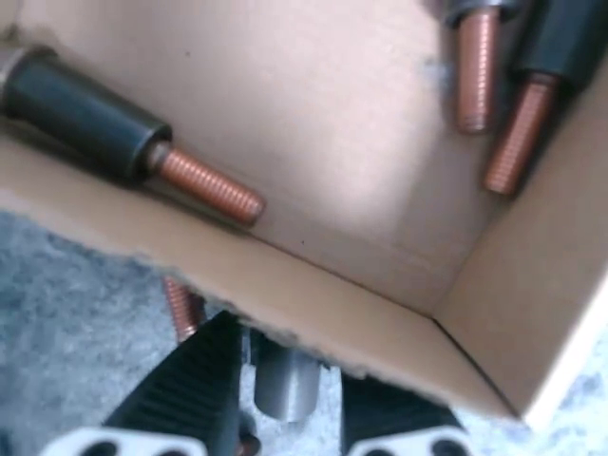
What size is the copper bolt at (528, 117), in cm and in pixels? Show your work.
Real size ≈ 3.2 cm
Opposite edges: (496, 191), (547, 75)
Size in the image = √((547 - 496)² + (191 - 75)²) = 127 px
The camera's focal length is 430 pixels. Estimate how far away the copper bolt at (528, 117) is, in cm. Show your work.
Distance from the camera = focal length · real size / size in the image = 430 · 3.2 / 127 = 10.8 cm
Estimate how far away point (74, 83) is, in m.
0.116
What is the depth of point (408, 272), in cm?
13.4
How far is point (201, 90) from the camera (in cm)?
13.1
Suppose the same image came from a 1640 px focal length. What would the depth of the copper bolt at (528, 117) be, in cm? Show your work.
Distance from the camera = focal length · real size / size in the image = 1640 · 3.2 / 127 = 41.3 cm
